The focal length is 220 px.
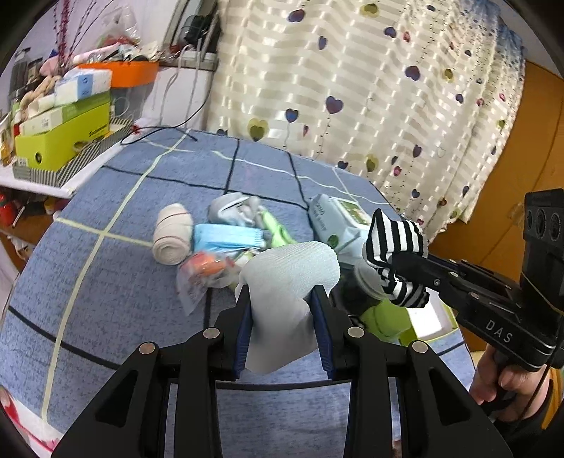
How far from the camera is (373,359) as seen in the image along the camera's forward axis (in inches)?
2.39

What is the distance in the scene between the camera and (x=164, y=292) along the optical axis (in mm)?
208

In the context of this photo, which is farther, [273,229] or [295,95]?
[295,95]

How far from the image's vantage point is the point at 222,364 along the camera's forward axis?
0.063 metres

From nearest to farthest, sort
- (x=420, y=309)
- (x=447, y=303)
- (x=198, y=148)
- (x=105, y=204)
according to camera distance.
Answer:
(x=447, y=303), (x=105, y=204), (x=420, y=309), (x=198, y=148)

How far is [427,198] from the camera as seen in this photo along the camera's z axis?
0.911m

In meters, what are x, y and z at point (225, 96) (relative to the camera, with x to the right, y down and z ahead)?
(-0.159, -0.405, 0.521)

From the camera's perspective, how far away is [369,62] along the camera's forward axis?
0.497 m

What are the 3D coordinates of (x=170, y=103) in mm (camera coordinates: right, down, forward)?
(-385, -467, 584)

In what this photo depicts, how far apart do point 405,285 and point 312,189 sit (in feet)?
1.353

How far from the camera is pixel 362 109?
2.015ft

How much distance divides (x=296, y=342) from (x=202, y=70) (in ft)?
2.592

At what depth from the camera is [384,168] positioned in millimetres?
777

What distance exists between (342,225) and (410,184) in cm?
83.1

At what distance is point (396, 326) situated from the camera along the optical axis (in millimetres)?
211

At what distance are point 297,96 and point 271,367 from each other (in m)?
0.690

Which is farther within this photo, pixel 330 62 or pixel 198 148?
pixel 330 62
